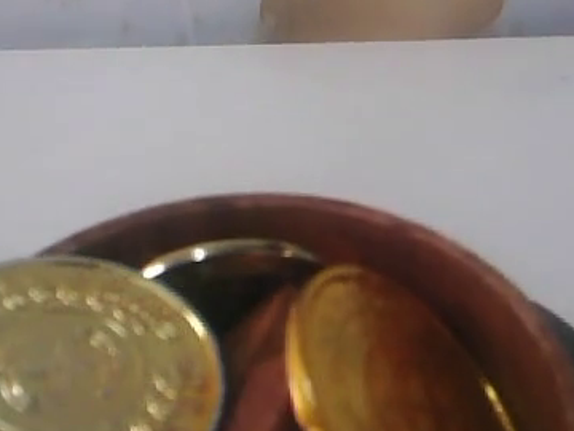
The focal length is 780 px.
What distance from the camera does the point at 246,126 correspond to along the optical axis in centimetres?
29.6

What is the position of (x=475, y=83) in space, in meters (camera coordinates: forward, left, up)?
(0.324, -0.078, 0.054)

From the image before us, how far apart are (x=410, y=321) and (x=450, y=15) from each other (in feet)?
1.040

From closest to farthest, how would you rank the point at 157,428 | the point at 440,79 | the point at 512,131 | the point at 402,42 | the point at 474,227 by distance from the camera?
the point at 157,428, the point at 474,227, the point at 512,131, the point at 440,79, the point at 402,42

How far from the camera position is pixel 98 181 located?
0.262 meters

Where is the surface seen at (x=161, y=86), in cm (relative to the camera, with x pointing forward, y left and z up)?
(33.1, 5.4, 5.5)

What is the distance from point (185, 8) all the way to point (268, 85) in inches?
2.93

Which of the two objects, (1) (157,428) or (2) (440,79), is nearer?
(1) (157,428)

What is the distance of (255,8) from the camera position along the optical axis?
1.223 ft

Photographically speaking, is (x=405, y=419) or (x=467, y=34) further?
(x=467, y=34)

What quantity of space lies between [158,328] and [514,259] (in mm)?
166

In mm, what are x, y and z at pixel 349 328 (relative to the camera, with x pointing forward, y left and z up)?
(82, -6, -11)

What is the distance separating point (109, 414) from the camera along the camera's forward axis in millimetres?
64

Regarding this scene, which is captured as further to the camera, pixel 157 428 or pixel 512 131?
pixel 512 131

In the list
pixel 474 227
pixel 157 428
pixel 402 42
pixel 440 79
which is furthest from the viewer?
pixel 402 42

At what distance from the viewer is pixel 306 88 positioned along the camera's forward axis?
0.325 m

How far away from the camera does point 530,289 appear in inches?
8.26

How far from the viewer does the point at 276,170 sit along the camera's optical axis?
266 millimetres

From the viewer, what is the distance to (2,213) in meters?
0.245

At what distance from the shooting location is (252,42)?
15.06 inches

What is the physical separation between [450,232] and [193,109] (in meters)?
0.123

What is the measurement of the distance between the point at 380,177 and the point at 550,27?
0.176 m

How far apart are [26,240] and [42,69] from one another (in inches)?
5.70
